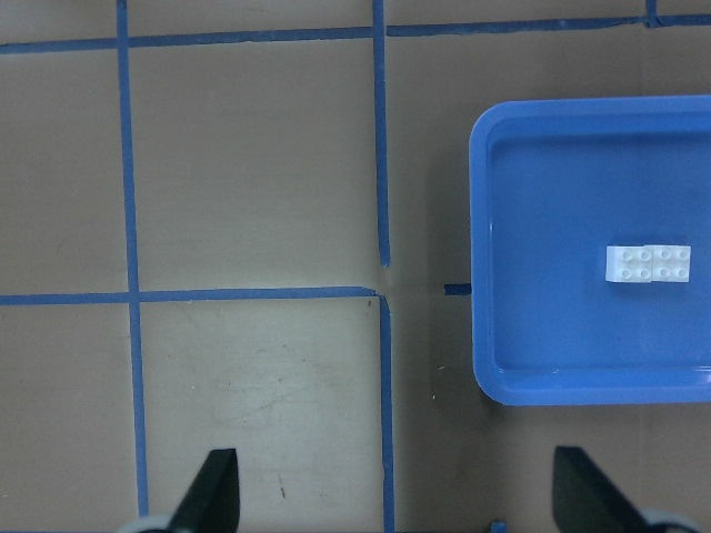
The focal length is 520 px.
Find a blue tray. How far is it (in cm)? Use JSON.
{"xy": [573, 177], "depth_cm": 47.3}
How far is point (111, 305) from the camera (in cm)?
49.6
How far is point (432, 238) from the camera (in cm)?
48.1
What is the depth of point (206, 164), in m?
0.486
